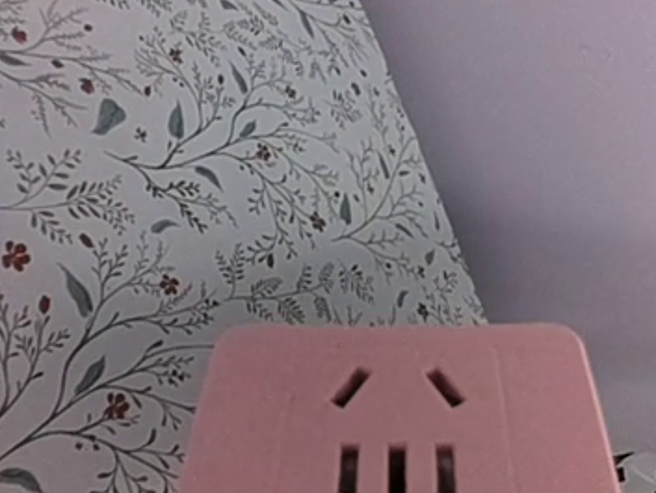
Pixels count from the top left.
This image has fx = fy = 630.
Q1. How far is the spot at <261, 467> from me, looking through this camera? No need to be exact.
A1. 8 cm

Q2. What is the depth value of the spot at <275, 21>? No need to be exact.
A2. 59 cm

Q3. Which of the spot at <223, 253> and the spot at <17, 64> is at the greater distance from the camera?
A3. the spot at <223, 253>

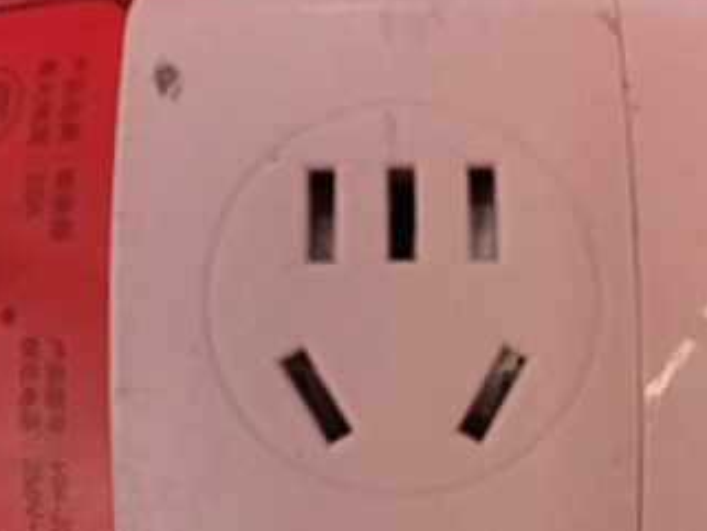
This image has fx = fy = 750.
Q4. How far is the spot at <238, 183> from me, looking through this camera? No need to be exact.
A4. 6 cm

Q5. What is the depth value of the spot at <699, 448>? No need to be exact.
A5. 5 cm

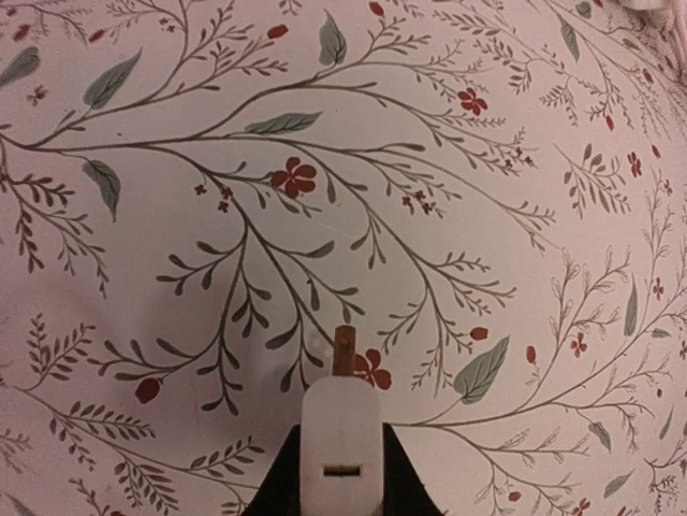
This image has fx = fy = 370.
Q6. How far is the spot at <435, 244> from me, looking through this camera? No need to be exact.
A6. 14 cm

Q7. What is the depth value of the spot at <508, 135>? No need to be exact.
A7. 15 cm

